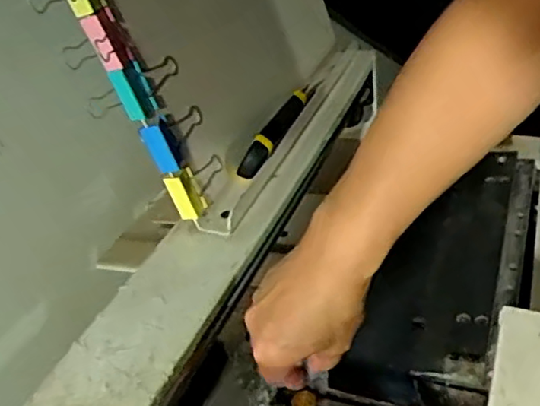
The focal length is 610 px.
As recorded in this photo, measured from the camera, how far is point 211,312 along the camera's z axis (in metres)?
0.439

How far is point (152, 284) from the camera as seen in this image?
465 millimetres

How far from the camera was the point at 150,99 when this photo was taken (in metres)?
0.463

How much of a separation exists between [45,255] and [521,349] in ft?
2.245

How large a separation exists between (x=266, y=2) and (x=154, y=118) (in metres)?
0.281

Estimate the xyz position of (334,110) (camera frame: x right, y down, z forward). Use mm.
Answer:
(70, -100, 651)

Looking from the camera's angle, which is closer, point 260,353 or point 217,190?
point 260,353

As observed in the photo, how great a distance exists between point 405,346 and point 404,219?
7.91 inches

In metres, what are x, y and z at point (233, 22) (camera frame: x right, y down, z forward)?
(-0.039, -0.194, 0.647)

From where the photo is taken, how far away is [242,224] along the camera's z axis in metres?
0.509

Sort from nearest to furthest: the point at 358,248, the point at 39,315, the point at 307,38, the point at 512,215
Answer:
the point at 358,248
the point at 512,215
the point at 307,38
the point at 39,315

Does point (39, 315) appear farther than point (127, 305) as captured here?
Yes

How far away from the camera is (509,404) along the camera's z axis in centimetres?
32.8

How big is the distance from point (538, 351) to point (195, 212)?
275 millimetres

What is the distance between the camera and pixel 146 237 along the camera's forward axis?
779mm

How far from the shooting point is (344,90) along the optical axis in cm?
67.9

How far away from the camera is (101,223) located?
0.904 metres

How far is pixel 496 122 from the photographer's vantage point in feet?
1.079

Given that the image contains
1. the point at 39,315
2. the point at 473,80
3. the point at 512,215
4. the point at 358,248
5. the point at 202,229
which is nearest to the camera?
the point at 473,80

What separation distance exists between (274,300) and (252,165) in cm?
18.3

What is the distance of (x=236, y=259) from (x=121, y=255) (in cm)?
31.3

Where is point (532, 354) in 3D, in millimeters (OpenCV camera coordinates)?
(156, 90, 355)

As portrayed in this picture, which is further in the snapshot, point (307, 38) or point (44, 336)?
point (44, 336)
